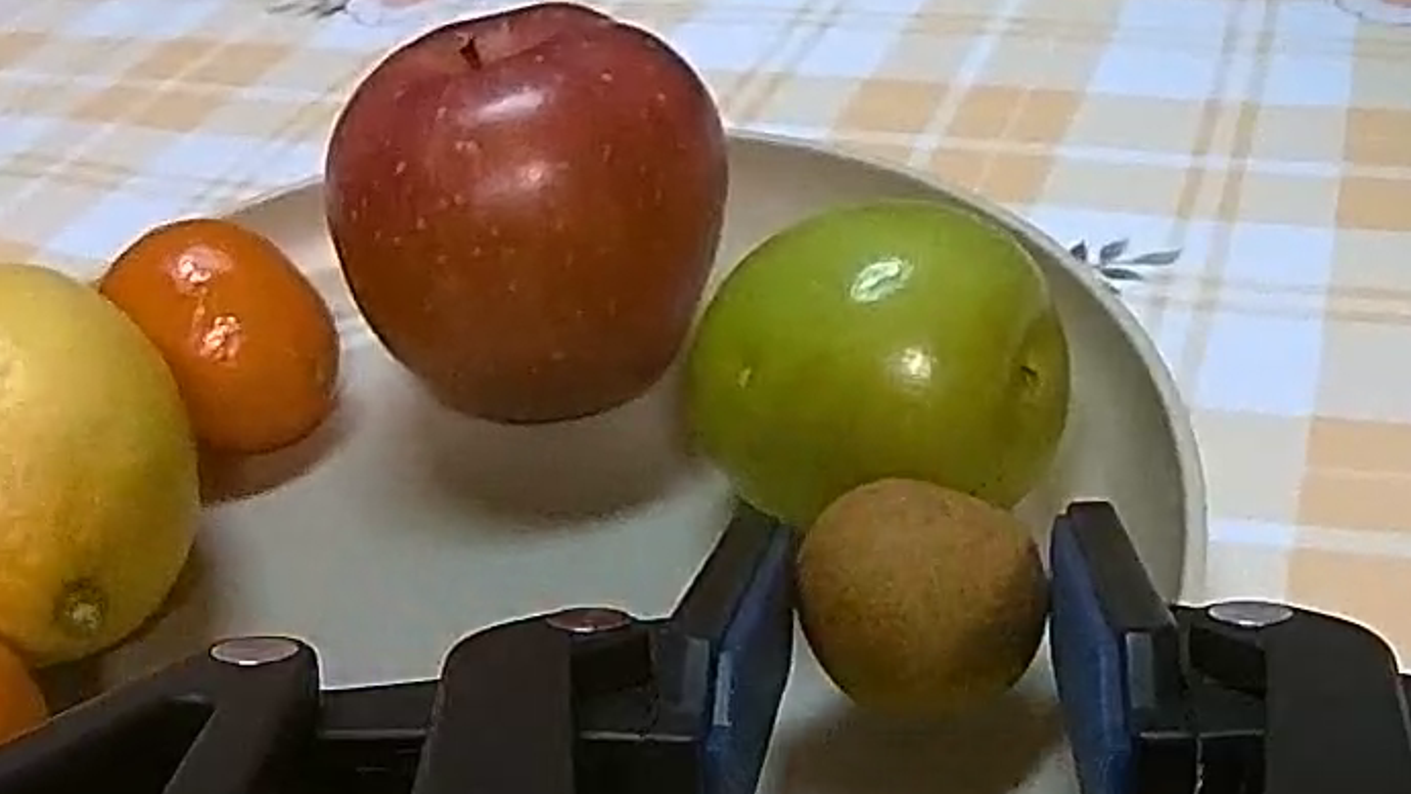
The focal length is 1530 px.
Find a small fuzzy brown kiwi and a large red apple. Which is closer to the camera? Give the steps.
Small fuzzy brown kiwi: pixel (925, 592), depth: about 13.2 cm
Large red apple: pixel (524, 203), depth: about 19.5 cm
Compare the depths: 13.2 < 19.5
Closer: small fuzzy brown kiwi
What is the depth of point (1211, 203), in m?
0.28
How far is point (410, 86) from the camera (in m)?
0.21
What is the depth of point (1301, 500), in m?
0.21
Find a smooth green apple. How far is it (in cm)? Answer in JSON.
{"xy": [874, 353], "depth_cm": 17.9}
